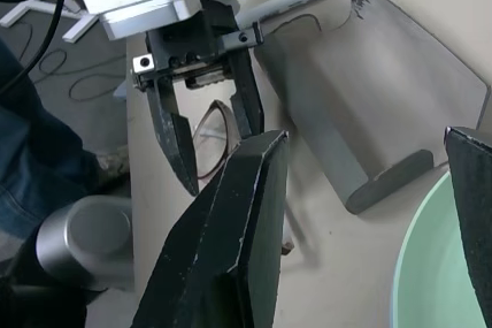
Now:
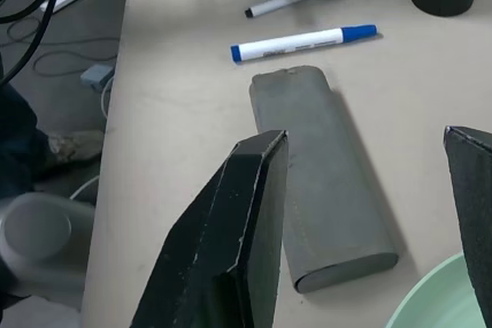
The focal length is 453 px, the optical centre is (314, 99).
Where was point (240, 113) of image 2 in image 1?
hidden
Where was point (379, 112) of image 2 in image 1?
[381, 48]
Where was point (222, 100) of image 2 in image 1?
hidden
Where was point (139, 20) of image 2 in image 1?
hidden
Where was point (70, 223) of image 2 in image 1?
[125, 218]
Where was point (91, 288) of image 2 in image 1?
[146, 258]
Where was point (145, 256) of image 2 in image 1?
hidden
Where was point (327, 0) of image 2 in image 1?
out of view
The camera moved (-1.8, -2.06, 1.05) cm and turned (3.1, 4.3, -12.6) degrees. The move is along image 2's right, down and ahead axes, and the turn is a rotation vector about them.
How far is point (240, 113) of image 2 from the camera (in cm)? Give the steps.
Same point in image 1: hidden, so can't triangulate
Depth ≈ 33.8 cm
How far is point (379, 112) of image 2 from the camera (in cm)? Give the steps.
Same point in image 1: (381, 48)
Lens distortion: small
With the camera's turn undone = (381, 48) rotated by (-3.1, -4.3, 12.6) degrees = (353, 85)
Disparity in y = 85 − 112 = -27 px
Pixels from centre = 85 − 99 = -14 px
Depth = (focal length × move down − pixels from centre × move ahead) ÷ disparity = (453 × (-2.06) − (-14) × 1.05) ÷ (-27) = (-933.18 − (-14.7)) ÷ (-27) = -918.48 ÷ (-27) = 34.0 cm
